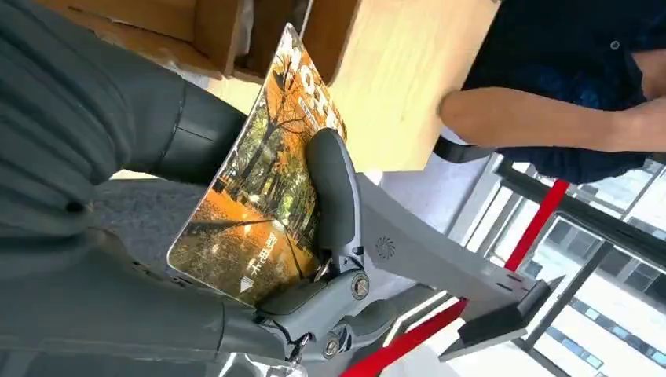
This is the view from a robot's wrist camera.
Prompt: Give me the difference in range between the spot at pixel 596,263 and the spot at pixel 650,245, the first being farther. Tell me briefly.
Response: Estimated 39 cm.

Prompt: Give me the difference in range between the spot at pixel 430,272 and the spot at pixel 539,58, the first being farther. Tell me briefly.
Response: Estimated 60 cm.

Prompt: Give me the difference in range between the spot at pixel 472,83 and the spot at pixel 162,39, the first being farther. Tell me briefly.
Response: Estimated 46 cm.

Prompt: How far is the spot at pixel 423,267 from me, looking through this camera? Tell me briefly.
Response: About 122 cm from the camera.

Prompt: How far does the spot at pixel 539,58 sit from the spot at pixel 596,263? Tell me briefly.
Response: It comes to 286 cm.

